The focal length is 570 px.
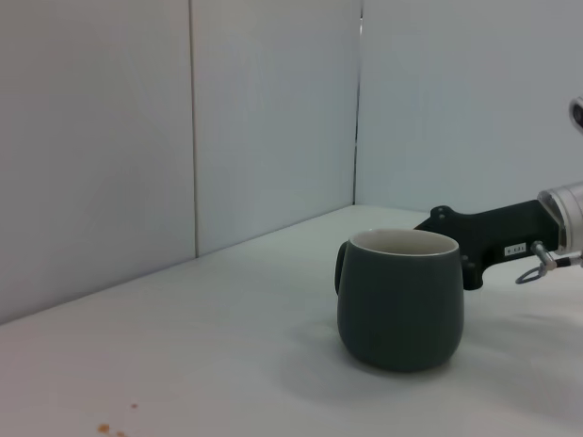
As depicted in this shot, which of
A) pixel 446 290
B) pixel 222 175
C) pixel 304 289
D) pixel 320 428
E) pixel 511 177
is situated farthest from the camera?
pixel 511 177

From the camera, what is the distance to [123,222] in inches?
22.82

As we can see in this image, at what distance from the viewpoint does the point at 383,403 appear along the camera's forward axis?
0.373 metres

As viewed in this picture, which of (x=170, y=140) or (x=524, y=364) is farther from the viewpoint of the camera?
(x=170, y=140)

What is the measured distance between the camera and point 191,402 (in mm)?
374

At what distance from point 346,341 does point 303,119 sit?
45.2cm

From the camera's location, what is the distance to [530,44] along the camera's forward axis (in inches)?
31.30

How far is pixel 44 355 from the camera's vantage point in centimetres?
44.1

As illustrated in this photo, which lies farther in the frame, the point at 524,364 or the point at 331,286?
the point at 331,286

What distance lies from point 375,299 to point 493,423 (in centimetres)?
10.7

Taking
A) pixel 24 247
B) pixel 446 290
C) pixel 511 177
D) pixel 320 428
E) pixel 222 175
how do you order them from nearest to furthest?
pixel 320 428, pixel 446 290, pixel 24 247, pixel 222 175, pixel 511 177

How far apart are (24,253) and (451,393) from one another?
36.5 centimetres

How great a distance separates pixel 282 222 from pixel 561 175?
39.4 cm

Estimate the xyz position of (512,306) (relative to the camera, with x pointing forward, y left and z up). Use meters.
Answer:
(0.538, -0.204, -0.082)

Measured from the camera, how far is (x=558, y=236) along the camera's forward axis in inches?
18.32

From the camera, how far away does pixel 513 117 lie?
2.713ft

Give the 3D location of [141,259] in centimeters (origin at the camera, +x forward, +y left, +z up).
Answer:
(60.8, 15.9, -4.4)

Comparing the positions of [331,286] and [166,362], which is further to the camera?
[331,286]

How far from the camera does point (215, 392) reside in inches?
15.19

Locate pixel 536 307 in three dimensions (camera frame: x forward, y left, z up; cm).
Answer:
(53.8, -22.6, -8.2)

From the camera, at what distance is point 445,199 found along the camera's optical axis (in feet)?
2.969

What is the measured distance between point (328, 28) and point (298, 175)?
0.218m

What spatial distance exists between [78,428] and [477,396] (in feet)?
0.833
